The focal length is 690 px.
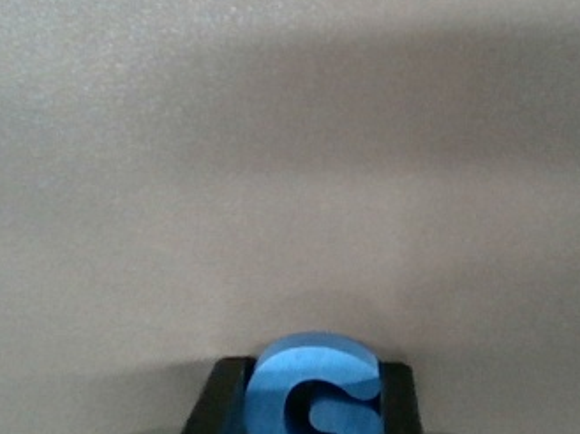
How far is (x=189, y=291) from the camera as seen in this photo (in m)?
0.155

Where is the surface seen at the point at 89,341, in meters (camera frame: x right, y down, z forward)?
(-0.045, 0.028, 0.161)

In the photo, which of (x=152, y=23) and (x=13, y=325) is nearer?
(x=152, y=23)

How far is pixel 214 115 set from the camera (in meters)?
0.145

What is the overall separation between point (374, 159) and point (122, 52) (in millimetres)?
57

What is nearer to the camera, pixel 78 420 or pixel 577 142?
pixel 577 142

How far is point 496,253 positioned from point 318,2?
65mm

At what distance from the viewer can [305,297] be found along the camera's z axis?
153 millimetres

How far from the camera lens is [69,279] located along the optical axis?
0.158 meters

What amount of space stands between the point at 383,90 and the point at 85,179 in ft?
0.219

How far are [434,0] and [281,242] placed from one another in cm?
6.0

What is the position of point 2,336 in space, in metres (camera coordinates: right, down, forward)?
(-0.064, 0.026, 0.163)

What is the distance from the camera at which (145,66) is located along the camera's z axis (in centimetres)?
14.4

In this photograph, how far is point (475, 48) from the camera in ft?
0.443

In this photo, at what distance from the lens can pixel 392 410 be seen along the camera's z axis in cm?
14.0

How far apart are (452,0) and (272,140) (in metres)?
0.047

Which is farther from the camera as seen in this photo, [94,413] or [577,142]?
[94,413]

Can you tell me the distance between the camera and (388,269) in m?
0.149

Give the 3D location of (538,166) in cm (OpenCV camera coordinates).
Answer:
(5.3, -1.1, 14.0)

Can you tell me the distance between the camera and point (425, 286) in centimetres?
14.9

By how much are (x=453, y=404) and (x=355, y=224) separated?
4.8 cm
